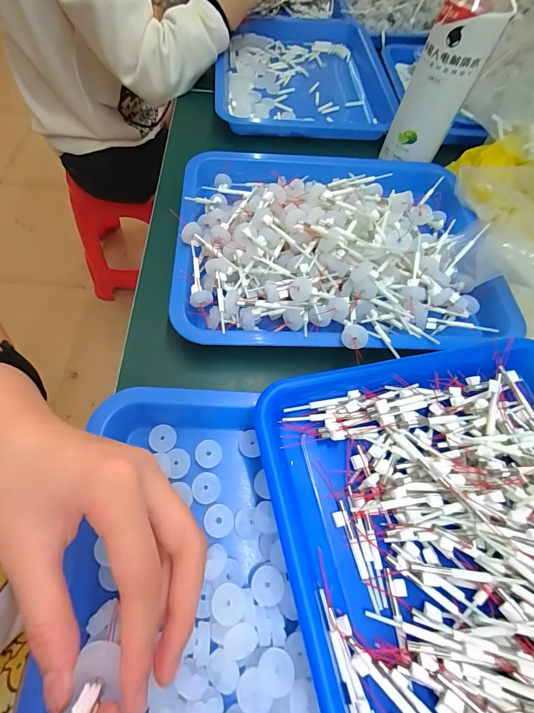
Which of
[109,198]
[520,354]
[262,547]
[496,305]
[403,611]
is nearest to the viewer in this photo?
[403,611]

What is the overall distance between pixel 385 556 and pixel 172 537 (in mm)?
142

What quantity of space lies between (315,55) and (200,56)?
23.9cm

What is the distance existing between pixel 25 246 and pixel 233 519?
151.0 cm

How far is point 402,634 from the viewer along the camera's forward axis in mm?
217

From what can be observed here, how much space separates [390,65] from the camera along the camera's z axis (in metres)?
0.611

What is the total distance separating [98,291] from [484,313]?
44.23 inches

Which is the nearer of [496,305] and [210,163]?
[496,305]

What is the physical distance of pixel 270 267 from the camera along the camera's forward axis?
0.319 meters

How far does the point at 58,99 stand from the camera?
23.06 inches

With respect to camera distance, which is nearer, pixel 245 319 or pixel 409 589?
pixel 409 589

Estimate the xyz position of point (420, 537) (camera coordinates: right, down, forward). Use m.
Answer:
(0.095, 0.111, 0.236)

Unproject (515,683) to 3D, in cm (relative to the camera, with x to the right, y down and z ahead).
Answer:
(12.9, 16.9, 20.7)

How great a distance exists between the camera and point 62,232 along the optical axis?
1315 mm

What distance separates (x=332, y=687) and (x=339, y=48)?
84.2cm

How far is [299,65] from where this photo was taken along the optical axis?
0.572 metres

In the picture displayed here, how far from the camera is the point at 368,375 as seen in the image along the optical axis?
27.4cm

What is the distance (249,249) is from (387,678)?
29.7 centimetres

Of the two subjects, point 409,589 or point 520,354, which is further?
point 520,354

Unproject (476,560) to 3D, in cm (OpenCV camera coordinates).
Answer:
(12.5, 12.1, 23.1)

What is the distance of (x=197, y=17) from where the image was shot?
45.4 cm

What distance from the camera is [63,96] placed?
57.6 centimetres

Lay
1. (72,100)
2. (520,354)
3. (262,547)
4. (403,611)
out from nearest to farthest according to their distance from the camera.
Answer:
(403,611), (262,547), (520,354), (72,100)
